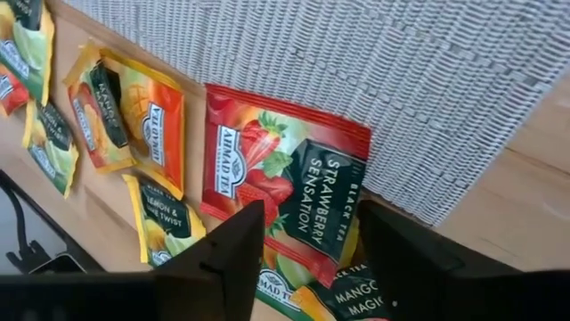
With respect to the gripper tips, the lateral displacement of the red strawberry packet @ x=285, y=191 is 12 mm left.
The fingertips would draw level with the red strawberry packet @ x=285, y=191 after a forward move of 9 mm.
